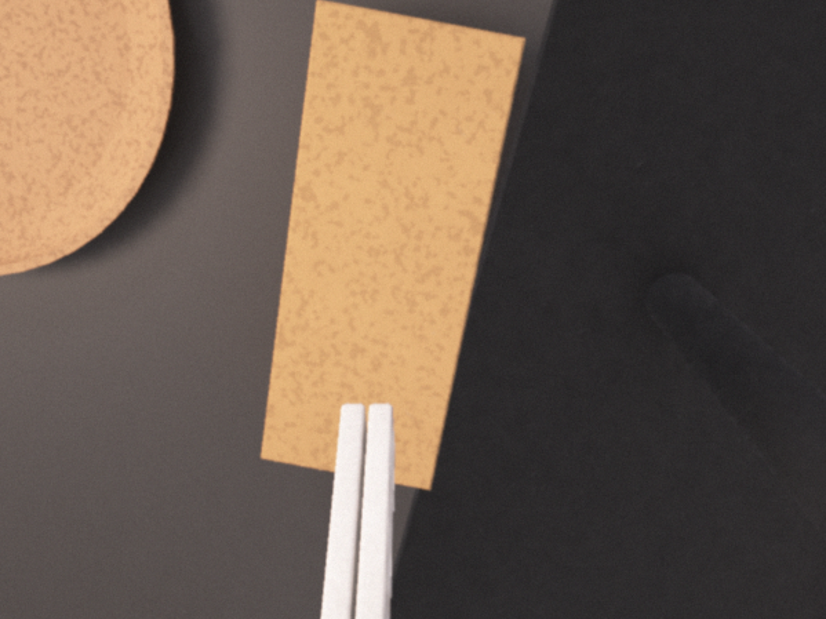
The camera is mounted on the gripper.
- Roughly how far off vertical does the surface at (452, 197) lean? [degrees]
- 90 deg.
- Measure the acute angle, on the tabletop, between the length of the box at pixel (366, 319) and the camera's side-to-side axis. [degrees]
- 80 deg.
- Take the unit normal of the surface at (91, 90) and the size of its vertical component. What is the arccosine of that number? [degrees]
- 0 deg.
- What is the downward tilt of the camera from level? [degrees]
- 72 deg.
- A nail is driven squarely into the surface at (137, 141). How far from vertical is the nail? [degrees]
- 27 deg.
